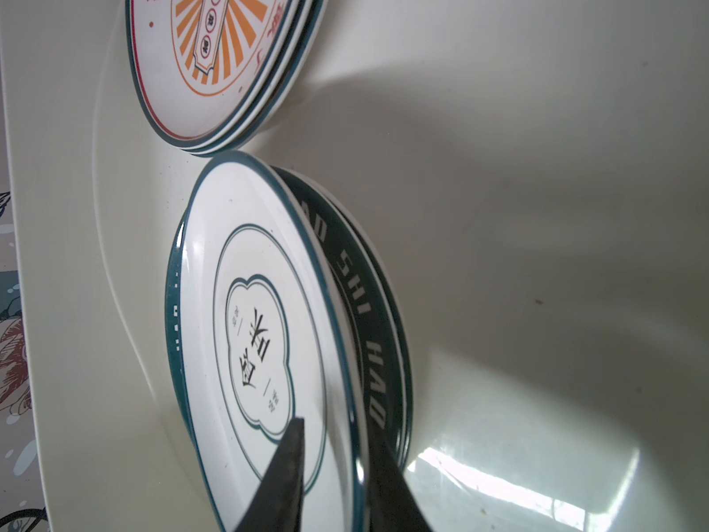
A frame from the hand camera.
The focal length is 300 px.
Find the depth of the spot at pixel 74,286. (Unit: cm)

About 20.2 cm.

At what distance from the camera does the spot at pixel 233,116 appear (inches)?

About 5.5 in.

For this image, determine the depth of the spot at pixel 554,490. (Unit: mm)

About 106 mm.

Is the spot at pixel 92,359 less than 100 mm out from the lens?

No.

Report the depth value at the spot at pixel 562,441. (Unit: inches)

About 4.1 in.

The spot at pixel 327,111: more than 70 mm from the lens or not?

Yes.

